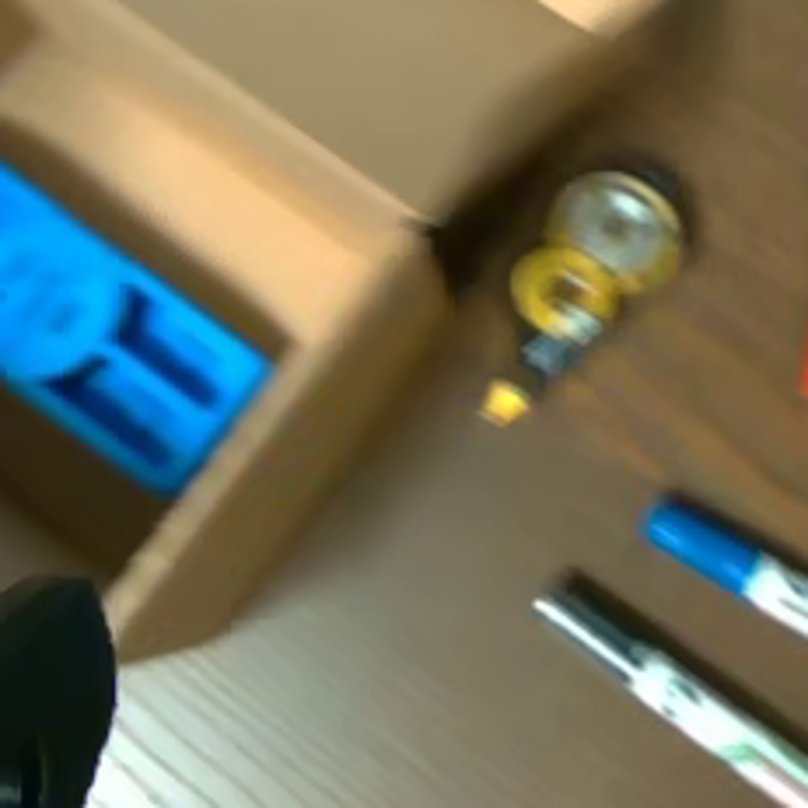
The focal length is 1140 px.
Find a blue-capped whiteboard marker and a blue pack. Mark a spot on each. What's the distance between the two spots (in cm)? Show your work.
Blue-capped whiteboard marker: at (687, 533), depth: about 35.4 cm
Blue pack: at (113, 351), depth: about 36.0 cm
Offset in the image plane: about 19.0 cm
Depth offset = 36.0 - 35.4 = 0.6 cm
Straight-line distance = sqrt(offset in the image plane^2 + depth offset^2) = sqrt(19.0^2 + 0.6^2) = 19.0 cm
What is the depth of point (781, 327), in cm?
38.4
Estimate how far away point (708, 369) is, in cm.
38.0
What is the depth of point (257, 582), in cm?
36.4
